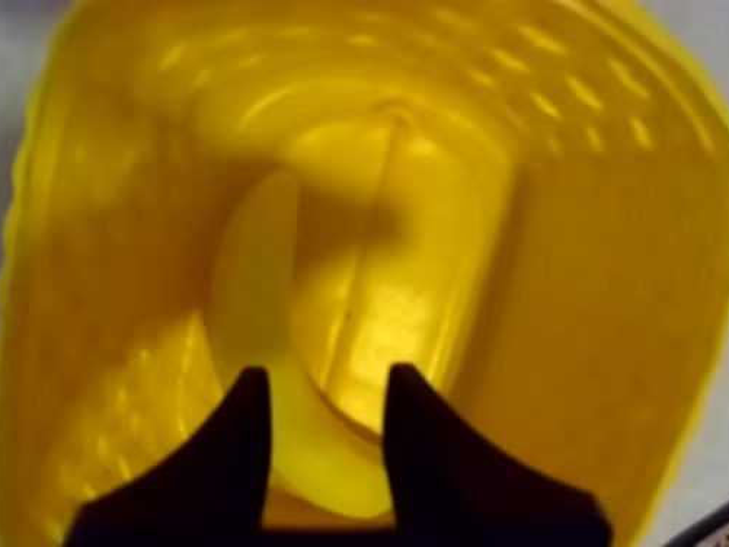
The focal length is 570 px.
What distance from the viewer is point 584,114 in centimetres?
18.1

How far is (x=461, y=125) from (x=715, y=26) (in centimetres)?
17.3

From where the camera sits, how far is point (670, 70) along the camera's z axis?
0.14 meters

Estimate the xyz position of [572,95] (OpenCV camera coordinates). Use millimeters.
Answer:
(72, -61, 177)

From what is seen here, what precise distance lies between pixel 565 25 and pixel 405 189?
100 mm

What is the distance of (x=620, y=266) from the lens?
6.97 inches

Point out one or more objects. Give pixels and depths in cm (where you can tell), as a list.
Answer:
- banana (267, 313)
- basket (603, 291): 18.4 cm

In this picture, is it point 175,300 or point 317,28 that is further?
point 175,300

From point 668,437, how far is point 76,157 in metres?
0.19

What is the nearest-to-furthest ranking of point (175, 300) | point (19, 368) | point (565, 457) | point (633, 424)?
1. point (19, 368)
2. point (633, 424)
3. point (565, 457)
4. point (175, 300)

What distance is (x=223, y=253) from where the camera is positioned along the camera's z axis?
0.722 feet

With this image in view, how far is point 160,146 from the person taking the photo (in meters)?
0.18

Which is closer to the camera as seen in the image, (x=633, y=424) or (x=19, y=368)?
(x=19, y=368)

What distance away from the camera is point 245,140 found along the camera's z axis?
0.21 metres

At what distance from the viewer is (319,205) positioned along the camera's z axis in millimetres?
226

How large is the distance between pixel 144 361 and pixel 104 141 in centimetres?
9.4

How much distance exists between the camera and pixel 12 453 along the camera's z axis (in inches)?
5.07

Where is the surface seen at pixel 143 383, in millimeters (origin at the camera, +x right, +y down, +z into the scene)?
(-87, 44, 208)
